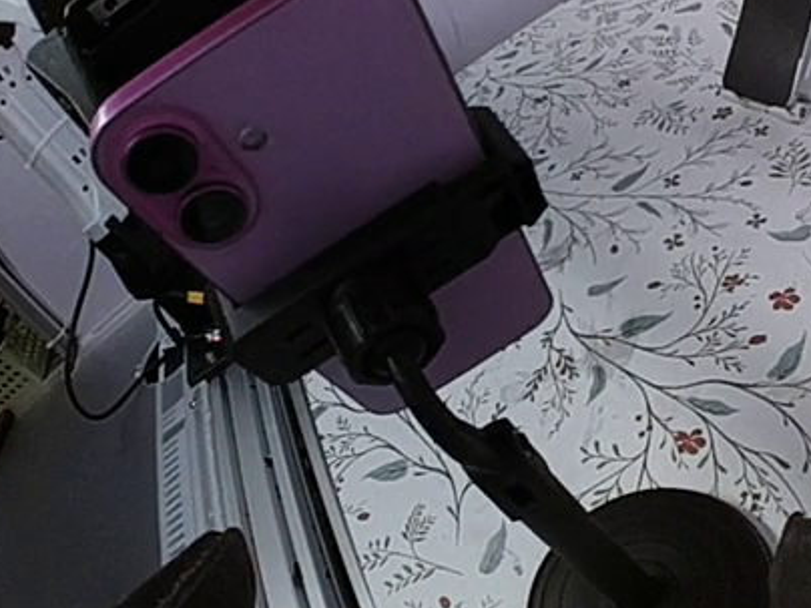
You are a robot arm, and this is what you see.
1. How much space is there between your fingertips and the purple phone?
9.1cm
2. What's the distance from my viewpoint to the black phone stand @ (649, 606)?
24.2cm
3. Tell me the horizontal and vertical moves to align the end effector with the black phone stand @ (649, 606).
right: 5.8cm, then down: 15.7cm
